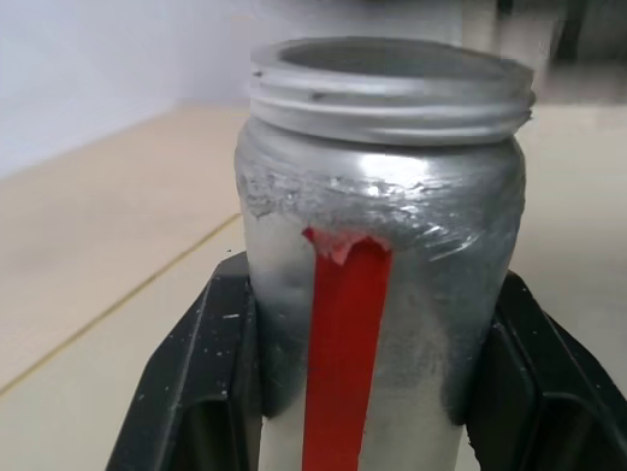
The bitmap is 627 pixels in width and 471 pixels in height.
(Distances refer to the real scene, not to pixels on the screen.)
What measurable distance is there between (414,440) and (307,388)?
2.0 centimetres

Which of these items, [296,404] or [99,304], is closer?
[296,404]

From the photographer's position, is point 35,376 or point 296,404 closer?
point 296,404

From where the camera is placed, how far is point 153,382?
6.1 cm

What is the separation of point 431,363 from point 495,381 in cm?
1.1

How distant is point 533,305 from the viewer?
2.83 inches

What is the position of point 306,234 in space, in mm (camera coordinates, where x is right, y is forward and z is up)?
(-1, 60, 0)

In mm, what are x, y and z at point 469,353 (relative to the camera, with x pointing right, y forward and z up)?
(23, 69, -17)

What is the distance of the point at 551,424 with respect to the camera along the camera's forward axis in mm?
61

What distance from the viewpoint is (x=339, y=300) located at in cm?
6.1

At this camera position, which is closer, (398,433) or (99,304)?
(398,433)

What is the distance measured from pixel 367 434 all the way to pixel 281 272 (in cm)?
2.9

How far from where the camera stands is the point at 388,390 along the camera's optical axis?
0.068m

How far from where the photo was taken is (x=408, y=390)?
0.068 meters

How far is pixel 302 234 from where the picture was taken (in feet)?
0.198

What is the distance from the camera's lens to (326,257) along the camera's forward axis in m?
0.059

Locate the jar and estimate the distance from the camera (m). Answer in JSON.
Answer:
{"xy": [382, 294], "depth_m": 0.060}

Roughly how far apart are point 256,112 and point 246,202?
0.012 metres
